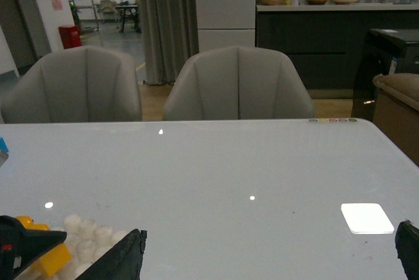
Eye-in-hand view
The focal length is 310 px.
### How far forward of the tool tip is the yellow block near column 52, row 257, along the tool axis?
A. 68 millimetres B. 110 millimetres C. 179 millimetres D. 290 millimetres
C. 179 millimetres

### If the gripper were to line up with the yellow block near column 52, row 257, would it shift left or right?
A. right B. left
B. left

